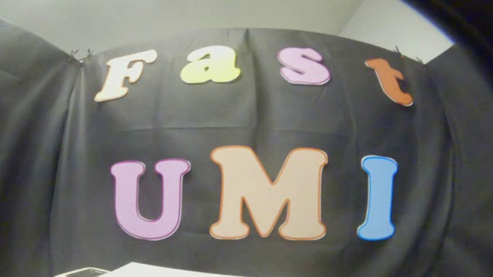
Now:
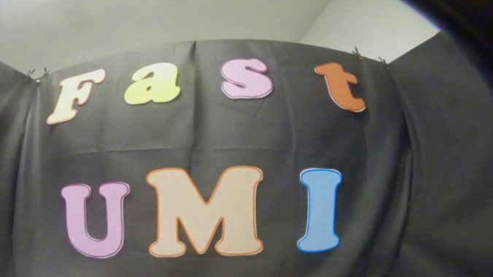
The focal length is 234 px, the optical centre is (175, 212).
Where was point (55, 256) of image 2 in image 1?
[98, 238]
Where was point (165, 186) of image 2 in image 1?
[231, 164]
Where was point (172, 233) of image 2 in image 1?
[236, 214]
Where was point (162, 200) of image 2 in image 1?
[226, 178]
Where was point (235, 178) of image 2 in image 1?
[300, 160]
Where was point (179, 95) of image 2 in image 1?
[239, 76]
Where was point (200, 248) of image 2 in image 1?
[263, 231]
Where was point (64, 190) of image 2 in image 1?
[114, 167]
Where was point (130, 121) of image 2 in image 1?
[188, 99]
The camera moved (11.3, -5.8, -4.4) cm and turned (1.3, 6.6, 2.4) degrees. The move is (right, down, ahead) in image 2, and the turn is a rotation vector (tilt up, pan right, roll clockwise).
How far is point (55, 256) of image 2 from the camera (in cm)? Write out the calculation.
In image 1: (98, 238)
Lens distortion: too large to triangulate
Depth ~ 86.7 cm
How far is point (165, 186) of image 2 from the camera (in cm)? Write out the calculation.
In image 1: (231, 164)
Lens distortion: too large to triangulate
Depth ~ 77.1 cm
